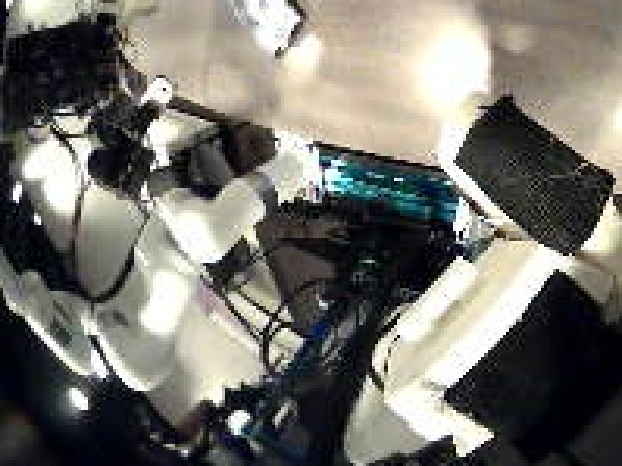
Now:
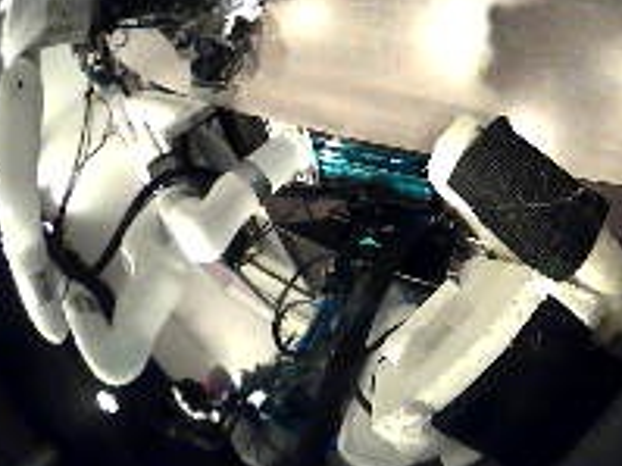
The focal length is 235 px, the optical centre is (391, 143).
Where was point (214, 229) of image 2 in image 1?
[220, 229]
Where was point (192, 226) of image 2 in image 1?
[198, 224]
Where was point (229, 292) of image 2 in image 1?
[214, 318]
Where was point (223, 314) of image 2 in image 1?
[206, 340]
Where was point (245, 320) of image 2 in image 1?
[228, 349]
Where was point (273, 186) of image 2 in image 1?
[279, 195]
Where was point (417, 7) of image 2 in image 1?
[427, 40]
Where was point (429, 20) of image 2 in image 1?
[437, 50]
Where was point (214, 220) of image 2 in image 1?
[221, 220]
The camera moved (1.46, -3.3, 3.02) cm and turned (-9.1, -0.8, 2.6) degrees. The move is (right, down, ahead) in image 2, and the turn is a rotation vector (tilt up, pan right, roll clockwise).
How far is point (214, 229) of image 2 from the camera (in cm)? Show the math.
Match in image 1: (220, 229)
Lens distortion: too large to triangulate
Depth by eye ≈ 30.4 cm
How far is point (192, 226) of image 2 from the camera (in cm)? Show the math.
Match in image 1: (198, 224)
Lens distortion: too large to triangulate
Depth by eye ≈ 28.1 cm
